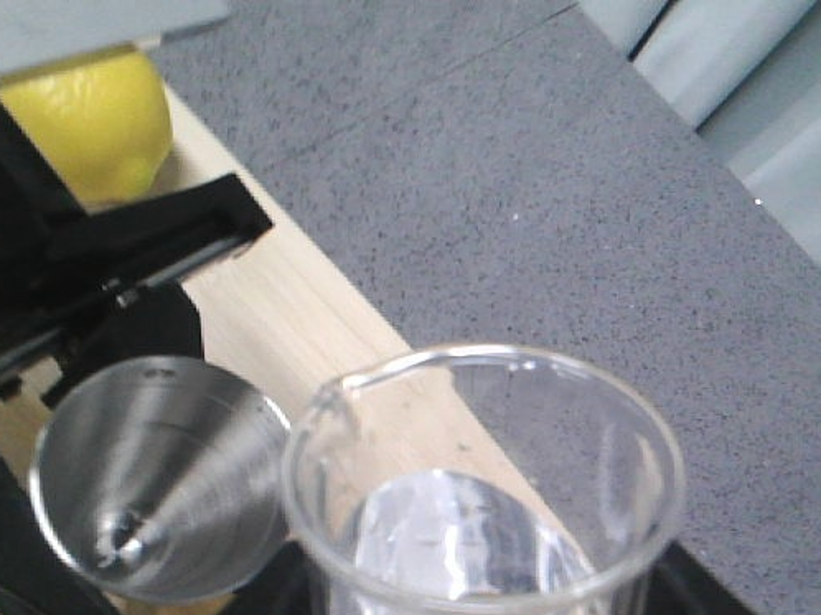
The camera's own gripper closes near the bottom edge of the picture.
What's the spacing between the jaw tips and the jigger?
0.079 m.

In the tool frame, what is the left/right and up/down move toward the lemon?
0.125 m left, 0.059 m up.

If the end effector travels 0.3 m straight along where it's pointed, does it stop short of the lemon? Write 1 for yes and 0 for no.
0

